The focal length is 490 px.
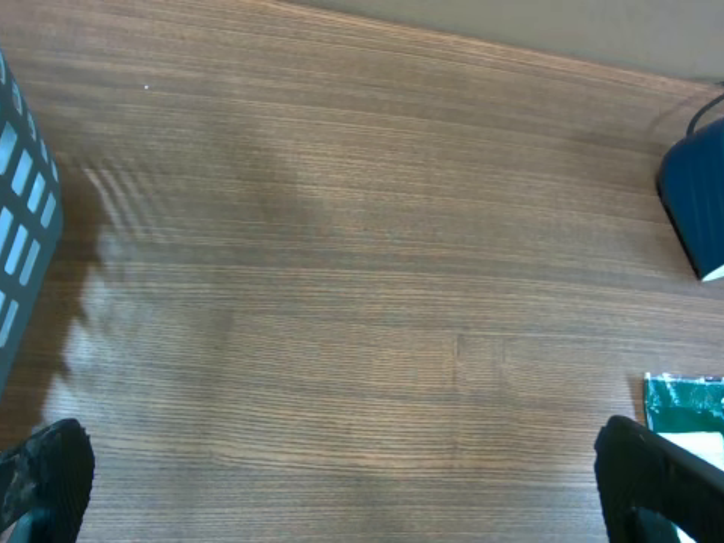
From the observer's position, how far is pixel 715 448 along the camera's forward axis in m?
0.366

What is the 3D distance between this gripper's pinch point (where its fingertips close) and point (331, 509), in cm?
24.9

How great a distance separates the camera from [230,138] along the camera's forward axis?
38.2 cm

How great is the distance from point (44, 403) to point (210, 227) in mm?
157

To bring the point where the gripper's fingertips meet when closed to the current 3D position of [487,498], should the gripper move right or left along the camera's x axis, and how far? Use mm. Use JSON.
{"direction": "right", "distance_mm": 89}

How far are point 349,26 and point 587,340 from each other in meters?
0.336

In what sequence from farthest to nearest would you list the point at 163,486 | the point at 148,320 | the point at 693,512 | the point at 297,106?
the point at 297,106 > the point at 148,320 > the point at 163,486 > the point at 693,512

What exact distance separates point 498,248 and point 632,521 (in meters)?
0.326

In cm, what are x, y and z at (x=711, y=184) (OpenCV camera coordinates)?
(27.0, -6.7, 38.3)

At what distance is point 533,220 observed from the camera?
0.410 metres

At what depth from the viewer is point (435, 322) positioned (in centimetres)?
36.6

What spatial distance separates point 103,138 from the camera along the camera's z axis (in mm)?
362

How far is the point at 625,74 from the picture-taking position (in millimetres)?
482

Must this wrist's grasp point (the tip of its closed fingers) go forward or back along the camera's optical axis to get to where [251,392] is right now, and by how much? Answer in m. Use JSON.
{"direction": "forward", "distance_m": 0.231}

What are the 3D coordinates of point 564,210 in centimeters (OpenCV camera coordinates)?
(17.2, -5.2, 42.0)

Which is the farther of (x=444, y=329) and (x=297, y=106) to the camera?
(x=297, y=106)

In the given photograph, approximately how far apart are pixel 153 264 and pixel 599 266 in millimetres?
350

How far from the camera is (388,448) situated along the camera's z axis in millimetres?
332

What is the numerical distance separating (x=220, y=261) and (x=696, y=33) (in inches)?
18.38

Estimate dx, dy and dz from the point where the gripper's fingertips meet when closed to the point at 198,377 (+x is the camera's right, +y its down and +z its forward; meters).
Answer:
(-0.105, 0.037, 0.227)

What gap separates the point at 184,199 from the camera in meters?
0.359

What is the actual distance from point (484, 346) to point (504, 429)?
0.060 metres

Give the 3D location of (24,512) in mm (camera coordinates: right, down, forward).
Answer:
(-53, 38, 75)

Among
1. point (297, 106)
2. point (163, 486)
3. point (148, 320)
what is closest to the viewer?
point (163, 486)

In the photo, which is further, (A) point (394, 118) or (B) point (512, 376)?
(A) point (394, 118)

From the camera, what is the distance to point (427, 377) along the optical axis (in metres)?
0.352

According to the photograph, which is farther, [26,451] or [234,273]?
[234,273]
